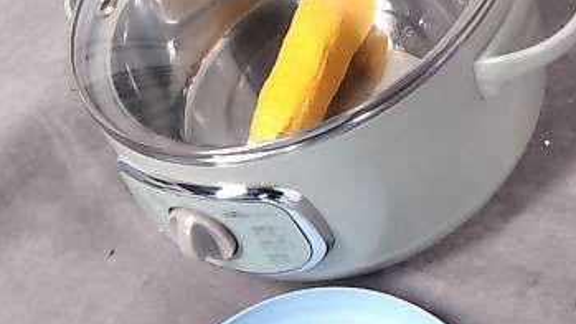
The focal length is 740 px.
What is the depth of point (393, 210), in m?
0.36
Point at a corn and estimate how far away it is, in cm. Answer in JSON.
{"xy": [314, 53], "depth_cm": 41.3}
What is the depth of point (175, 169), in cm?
35.7
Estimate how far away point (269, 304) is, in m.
0.42
